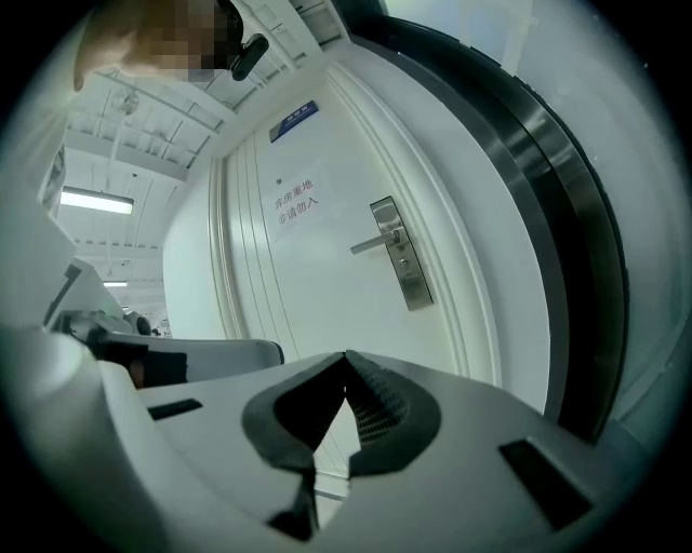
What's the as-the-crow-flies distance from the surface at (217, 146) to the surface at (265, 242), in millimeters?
around 909 mm
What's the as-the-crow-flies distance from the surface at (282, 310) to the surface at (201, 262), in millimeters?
around 681 mm
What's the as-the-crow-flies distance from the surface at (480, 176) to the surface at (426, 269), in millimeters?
around 305 mm
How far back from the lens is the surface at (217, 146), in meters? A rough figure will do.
around 0.76 m
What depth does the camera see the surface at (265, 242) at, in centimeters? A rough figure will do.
around 64 cm
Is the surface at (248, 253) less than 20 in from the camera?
no
